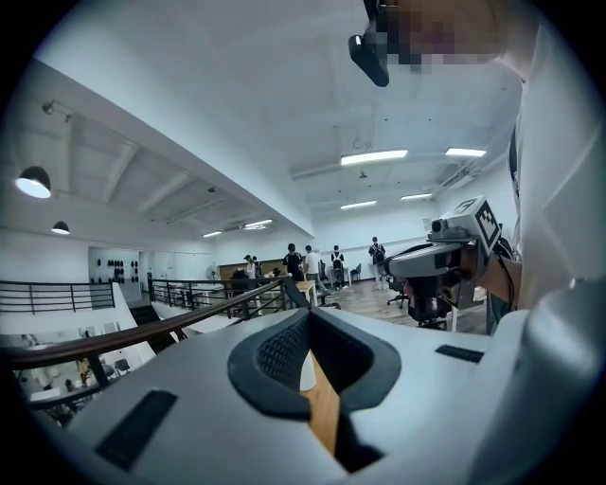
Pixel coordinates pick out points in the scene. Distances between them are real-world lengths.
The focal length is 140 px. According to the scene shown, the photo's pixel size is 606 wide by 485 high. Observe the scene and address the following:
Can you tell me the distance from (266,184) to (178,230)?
6.440m

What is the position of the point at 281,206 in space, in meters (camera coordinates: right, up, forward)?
(-0.457, 0.687, 2.846)

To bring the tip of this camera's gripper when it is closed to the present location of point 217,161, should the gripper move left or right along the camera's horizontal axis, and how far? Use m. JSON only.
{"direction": "left", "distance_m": 0.863}

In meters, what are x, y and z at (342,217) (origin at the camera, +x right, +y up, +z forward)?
(1.766, 1.080, 6.449)

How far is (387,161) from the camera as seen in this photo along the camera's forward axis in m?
3.468

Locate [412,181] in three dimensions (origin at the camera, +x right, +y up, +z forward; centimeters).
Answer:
(424.3, 233.0, 459.2)

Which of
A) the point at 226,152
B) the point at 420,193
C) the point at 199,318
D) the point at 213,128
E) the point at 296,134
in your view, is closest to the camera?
the point at 199,318

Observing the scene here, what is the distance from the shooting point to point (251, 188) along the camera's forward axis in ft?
5.852

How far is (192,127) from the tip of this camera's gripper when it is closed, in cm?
159.2

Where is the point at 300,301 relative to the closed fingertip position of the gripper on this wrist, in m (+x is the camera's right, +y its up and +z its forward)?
(-0.062, -0.888, 1.989)

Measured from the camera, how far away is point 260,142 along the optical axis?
217.2 centimetres

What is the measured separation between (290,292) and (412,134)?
4.344 metres

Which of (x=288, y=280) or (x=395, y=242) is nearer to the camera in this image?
(x=288, y=280)

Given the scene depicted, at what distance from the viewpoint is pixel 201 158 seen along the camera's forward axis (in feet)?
3.203

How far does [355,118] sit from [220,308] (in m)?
3.665

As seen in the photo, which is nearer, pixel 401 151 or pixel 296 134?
pixel 401 151

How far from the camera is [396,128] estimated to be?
92.63 inches

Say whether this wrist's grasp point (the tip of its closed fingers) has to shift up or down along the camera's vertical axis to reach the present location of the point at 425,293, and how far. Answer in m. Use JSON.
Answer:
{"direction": "down", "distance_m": 0.023}

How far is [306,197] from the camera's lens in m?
5.500

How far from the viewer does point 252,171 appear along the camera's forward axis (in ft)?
6.036

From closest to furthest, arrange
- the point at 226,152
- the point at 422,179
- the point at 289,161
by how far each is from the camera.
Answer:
the point at 226,152, the point at 289,161, the point at 422,179

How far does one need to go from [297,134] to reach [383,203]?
517.9 centimetres

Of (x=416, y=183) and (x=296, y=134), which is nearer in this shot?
(x=296, y=134)

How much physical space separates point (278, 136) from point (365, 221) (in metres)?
5.138

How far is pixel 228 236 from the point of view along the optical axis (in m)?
6.992

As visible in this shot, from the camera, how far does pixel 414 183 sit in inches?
187.09

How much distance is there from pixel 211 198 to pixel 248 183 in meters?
3.584
